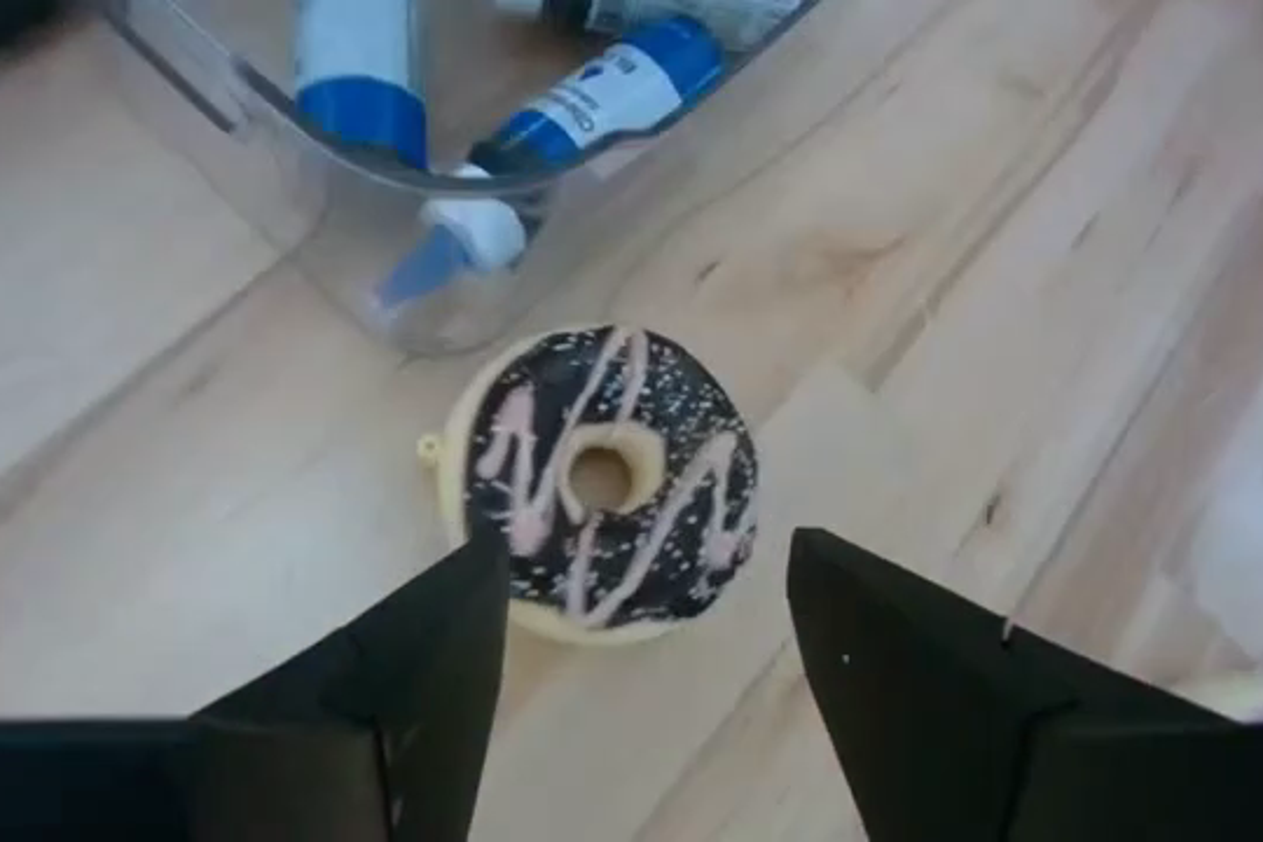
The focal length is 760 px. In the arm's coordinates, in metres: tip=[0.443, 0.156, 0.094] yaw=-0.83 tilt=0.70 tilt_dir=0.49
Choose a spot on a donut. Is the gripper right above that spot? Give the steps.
Donut: at (623, 569)
Going straight down, the gripper lands at: (573, 607)
Error right in the picture ≈ 0.012 m
Error up in the picture ≈ 0.008 m
Picture right, in the arm's axes = (cos(yaw), sin(yaw)) = (cos(-0.83), sin(-0.83)) = (0.675, -0.738)
Picture up, in the arm's axes = (-sin(yaw), cos(yaw)) = (0.738, 0.675)
Move = error right * picture right + error up * picture up = 0.012 * (0.675, -0.738) + 0.008 * (0.738, 0.675) = (0.014, -0.003) m
New position = tip + move = (0.443, 0.156) + (0.014, -0.003) = (0.457, 0.153) m
Length of the move = sqrt(0.014^2 + (-0.003)^2) = 0.014 m
Lined up (within 0.02 m)? 0.014 < 0.02, so yes
